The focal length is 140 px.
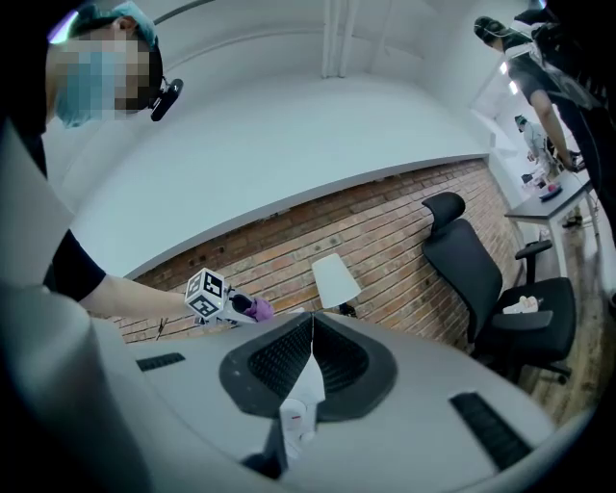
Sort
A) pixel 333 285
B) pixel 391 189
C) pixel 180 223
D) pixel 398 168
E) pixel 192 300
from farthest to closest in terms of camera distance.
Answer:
pixel 391 189, pixel 398 168, pixel 180 223, pixel 333 285, pixel 192 300

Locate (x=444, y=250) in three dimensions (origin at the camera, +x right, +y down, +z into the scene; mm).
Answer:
(656, 44, 574)

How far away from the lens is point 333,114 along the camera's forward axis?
2.589ft

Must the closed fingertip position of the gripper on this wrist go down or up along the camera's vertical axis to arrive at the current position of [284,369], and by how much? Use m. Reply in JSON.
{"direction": "down", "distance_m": 0.019}

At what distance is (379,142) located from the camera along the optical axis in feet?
2.384

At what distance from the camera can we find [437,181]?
843 mm

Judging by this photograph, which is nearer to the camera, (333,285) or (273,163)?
(333,285)

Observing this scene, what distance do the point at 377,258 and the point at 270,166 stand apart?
0.688 meters

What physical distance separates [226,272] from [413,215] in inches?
41.87

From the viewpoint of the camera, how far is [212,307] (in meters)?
0.259

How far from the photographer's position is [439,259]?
0.555 m

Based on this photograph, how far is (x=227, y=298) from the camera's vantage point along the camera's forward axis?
0.323 meters

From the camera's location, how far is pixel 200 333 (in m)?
0.548

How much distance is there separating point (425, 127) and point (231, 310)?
170.8cm

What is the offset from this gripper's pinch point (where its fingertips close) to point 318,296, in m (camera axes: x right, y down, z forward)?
(0.036, 0.189, 0.521)

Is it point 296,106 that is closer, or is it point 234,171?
point 234,171

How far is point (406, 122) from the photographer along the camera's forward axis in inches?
32.65

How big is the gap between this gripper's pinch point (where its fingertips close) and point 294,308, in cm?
56.2

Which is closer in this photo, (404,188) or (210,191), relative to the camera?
(210,191)

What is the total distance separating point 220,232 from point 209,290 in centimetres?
44.5

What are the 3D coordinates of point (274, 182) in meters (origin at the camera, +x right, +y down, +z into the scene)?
(-0.165, -0.267, 0.617)

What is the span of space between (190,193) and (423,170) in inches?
58.79

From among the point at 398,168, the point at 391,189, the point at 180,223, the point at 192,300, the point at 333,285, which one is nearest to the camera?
the point at 192,300

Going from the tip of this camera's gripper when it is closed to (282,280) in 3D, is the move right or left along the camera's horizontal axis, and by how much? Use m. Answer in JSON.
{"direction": "left", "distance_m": 0.124}

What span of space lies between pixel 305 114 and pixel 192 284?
109.0 cm

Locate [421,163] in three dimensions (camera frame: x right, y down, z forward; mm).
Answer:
(702, -505, 738)

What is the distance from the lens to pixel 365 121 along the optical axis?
78.1cm
